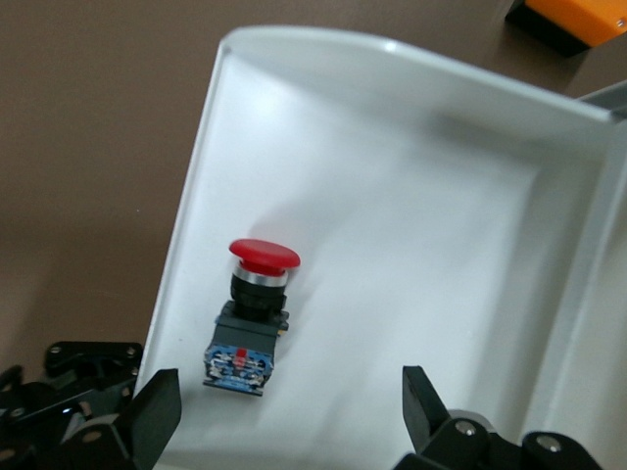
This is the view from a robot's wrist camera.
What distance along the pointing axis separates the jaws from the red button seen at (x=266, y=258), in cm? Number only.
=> 4.9
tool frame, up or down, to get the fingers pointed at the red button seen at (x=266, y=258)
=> up
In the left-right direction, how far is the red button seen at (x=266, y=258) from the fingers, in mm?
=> 15 to the left
